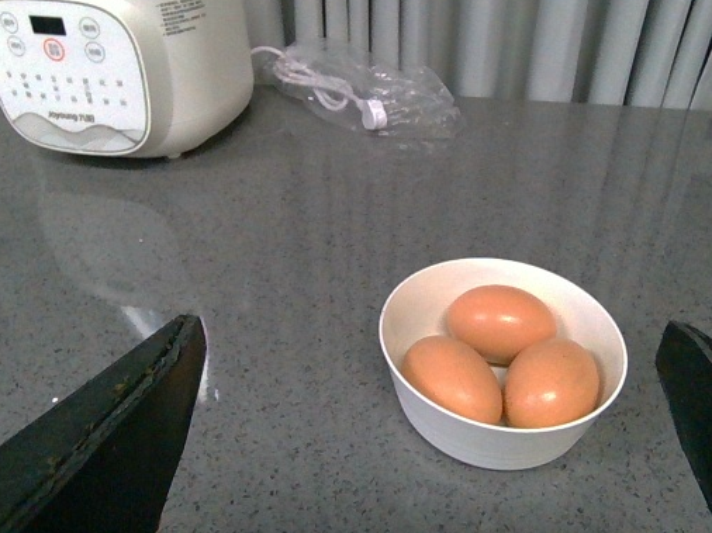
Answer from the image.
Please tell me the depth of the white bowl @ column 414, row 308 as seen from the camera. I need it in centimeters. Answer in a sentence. Measured from the camera, the white bowl @ column 414, row 308 is 30.4cm away.
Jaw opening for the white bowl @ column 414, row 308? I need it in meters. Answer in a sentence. The width of the white bowl @ column 414, row 308 is 0.114m.
